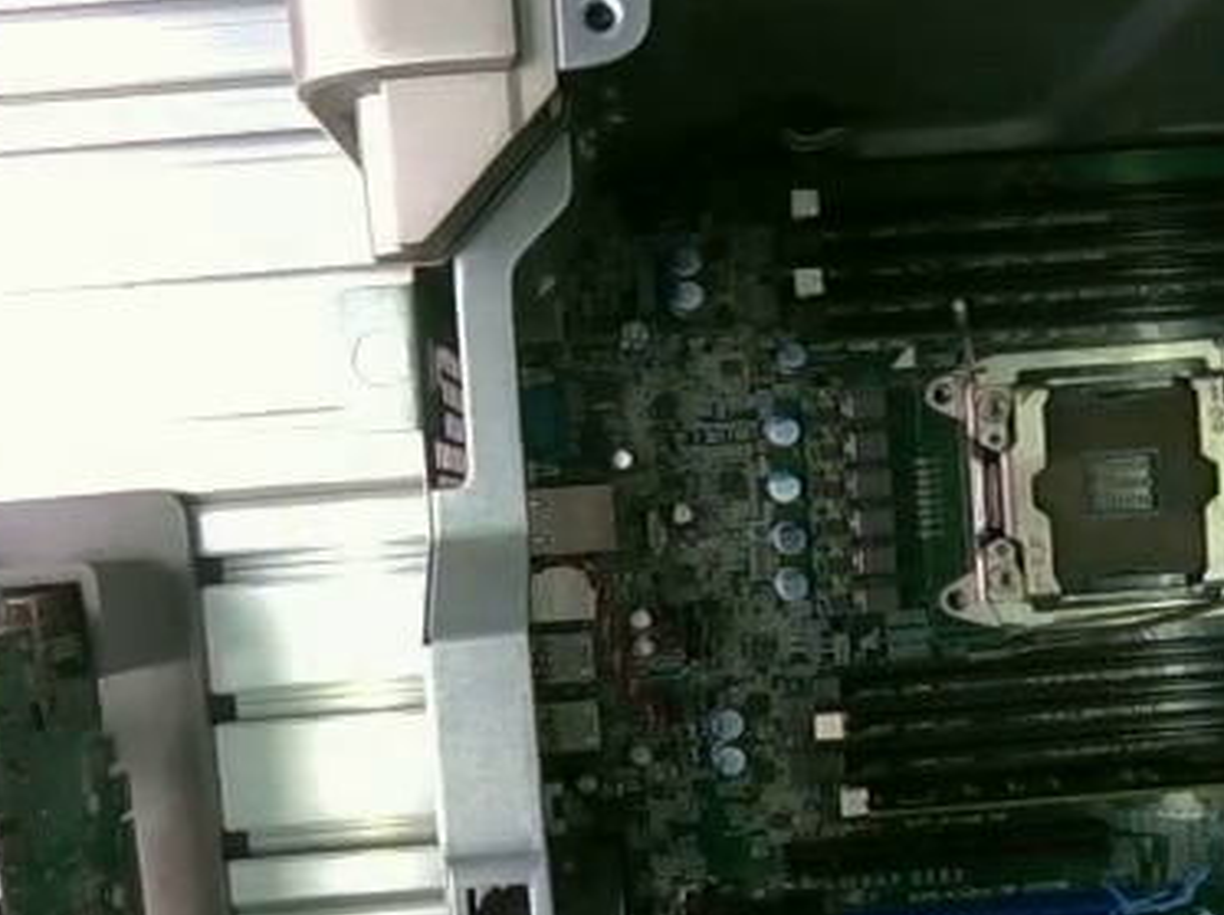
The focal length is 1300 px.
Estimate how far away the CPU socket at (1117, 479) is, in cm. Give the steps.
Actual size ≈ 7.6 cm
Edge pixels: (1109, 344), (1127, 623)
Size in pixels = √((1127 − 1109)² + (623 − 344)²) = 280 px
Distance from the camera = focal length × actual size / size in pixels = 1300 × 7.6 / 280 = 35.3 cm
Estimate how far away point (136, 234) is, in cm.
36.4
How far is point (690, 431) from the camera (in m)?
0.349
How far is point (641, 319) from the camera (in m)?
0.348
